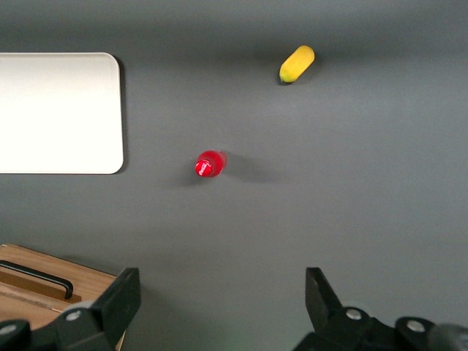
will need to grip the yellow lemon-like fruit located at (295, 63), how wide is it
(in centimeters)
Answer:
4.5 centimeters
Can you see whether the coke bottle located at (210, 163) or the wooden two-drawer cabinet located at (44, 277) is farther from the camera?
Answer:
the wooden two-drawer cabinet
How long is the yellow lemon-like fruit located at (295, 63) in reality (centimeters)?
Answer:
8.5 centimeters
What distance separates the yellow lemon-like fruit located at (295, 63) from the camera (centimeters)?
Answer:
56.8 centimeters
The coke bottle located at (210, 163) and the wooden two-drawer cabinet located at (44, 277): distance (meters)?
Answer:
0.407 meters
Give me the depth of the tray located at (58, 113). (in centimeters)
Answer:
63.5 centimeters
